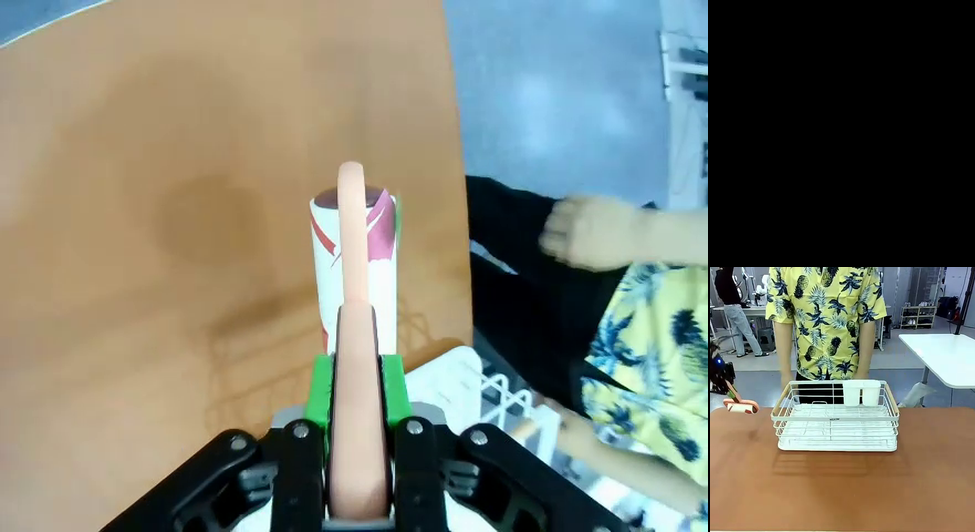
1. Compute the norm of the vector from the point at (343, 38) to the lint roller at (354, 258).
0.193 m
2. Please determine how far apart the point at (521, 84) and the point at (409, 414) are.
1.597 m
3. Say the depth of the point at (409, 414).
0.117 m
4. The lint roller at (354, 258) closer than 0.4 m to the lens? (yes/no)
yes
